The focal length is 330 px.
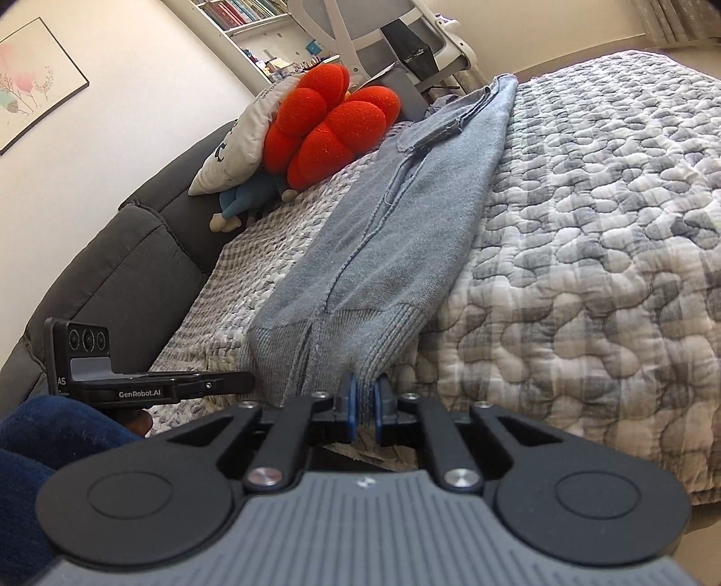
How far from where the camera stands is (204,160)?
105.9 cm

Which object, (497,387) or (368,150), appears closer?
(497,387)

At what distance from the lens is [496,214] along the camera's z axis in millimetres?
211

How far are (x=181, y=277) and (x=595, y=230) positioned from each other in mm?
988

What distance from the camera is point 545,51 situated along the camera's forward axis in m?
1.50

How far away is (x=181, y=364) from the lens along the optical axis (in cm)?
52.5

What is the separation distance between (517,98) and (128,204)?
1.18 meters

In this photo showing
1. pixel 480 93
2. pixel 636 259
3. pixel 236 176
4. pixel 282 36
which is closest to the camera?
pixel 636 259

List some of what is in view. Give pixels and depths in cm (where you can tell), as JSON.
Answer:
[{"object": "blue plush toy", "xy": [244, 199], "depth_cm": 92.0}, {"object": "dark blue sleeve", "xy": [41, 433]}, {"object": "white pillow", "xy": [235, 144], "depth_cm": 78.8}, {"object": "red lobed cushion", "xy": [334, 122], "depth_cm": 69.6}, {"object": "dark grey padded headboard", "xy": [117, 280], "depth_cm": 77.6}, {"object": "sweater", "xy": [406, 217], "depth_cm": 27.3}]

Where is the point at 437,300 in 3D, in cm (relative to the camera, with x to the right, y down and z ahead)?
(3.9, 0.1, 17.5)

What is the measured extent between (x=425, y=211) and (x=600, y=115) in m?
0.19

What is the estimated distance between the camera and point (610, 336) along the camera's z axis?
109mm

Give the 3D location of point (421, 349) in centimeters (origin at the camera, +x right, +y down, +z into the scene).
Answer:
(3.2, 2.8, 17.9)

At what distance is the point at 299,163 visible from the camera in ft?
2.50

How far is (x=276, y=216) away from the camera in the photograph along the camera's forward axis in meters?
0.83

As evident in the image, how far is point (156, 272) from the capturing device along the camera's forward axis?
84.0cm

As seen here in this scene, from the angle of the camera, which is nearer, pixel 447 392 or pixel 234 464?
pixel 234 464

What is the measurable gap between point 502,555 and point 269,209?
3.464 ft
